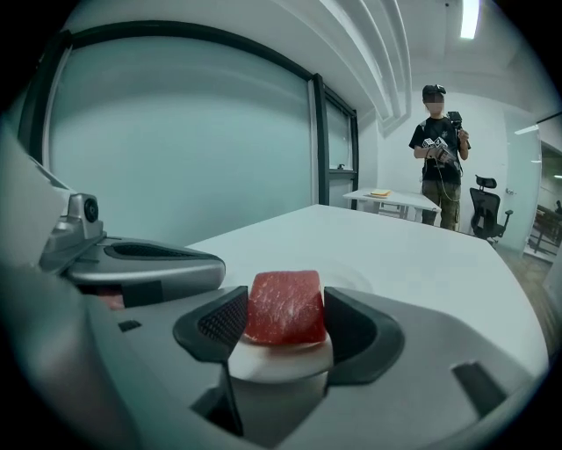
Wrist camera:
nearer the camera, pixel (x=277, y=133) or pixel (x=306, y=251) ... pixel (x=306, y=251)
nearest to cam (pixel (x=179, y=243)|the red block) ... the red block
